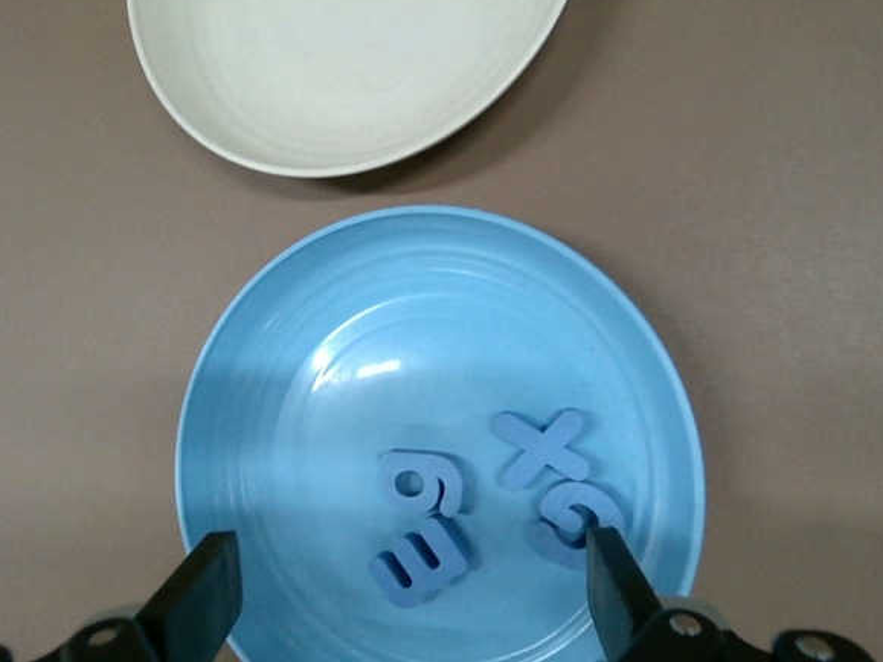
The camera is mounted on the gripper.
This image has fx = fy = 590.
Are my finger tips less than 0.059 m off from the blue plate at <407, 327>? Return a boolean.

False

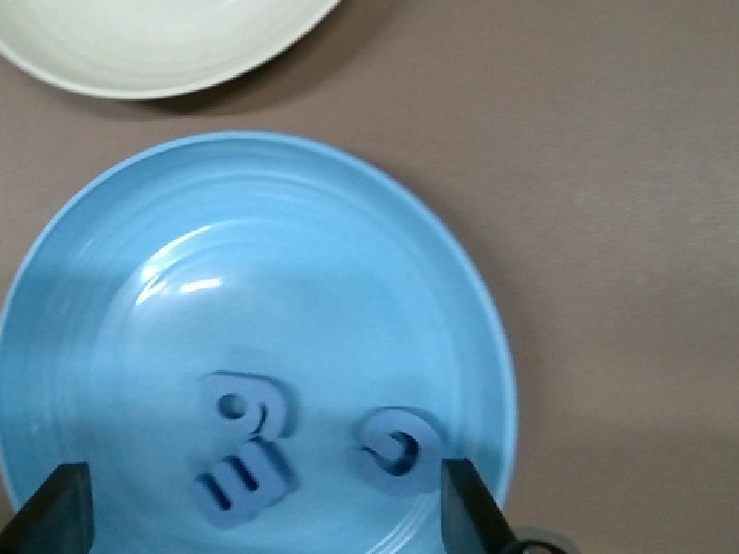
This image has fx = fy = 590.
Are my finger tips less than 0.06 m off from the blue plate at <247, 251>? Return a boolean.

False

